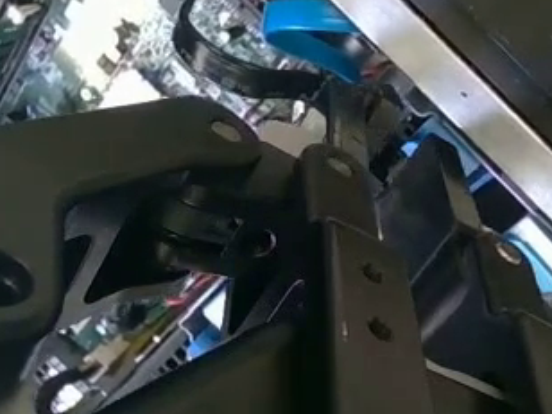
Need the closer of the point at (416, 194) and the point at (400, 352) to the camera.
The point at (400, 352).
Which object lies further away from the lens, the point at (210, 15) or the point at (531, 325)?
The point at (210, 15).
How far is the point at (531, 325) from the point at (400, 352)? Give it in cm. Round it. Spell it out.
Three centimetres.
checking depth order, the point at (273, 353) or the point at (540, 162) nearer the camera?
The point at (273, 353).
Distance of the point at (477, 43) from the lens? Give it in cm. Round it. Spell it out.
Thirteen centimetres.
